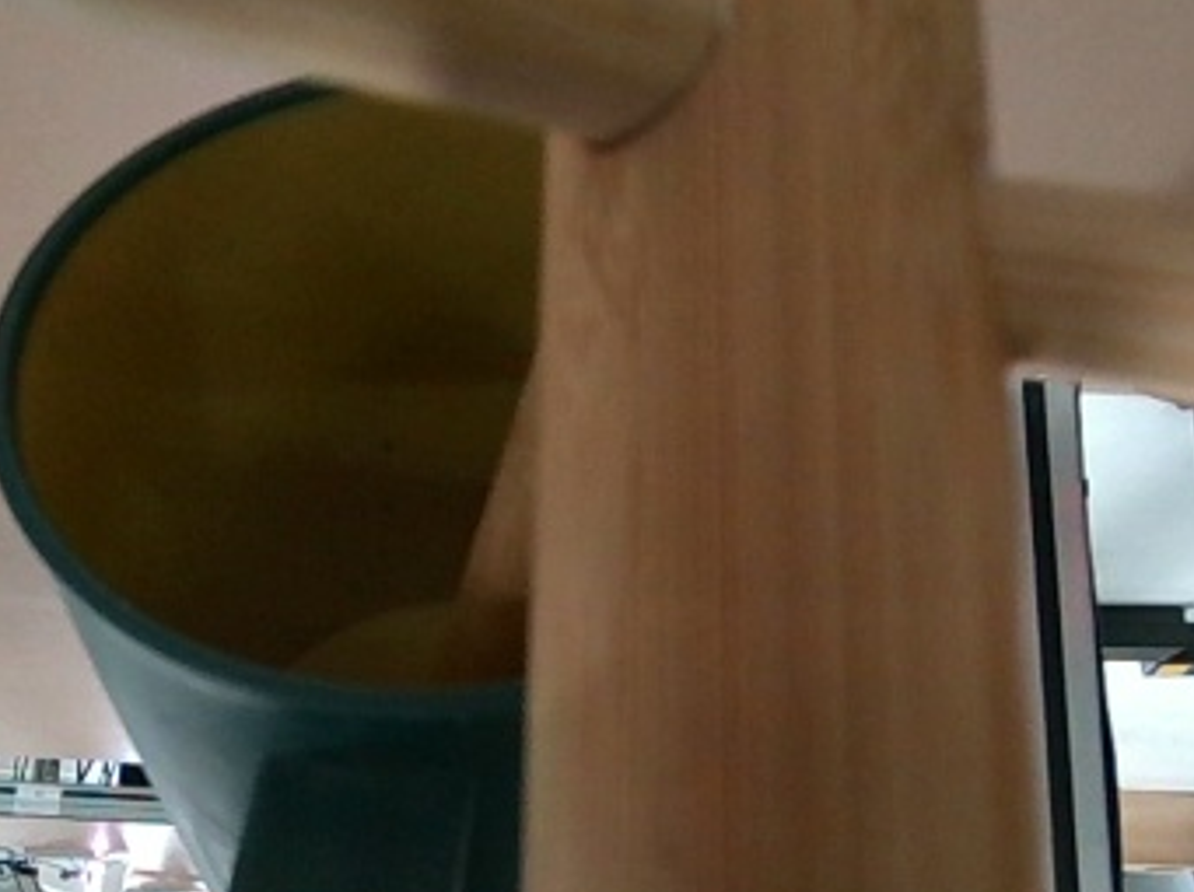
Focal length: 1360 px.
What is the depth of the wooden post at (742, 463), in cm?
9.4
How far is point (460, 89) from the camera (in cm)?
8.8
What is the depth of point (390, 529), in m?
0.188
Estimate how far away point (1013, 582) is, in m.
0.092
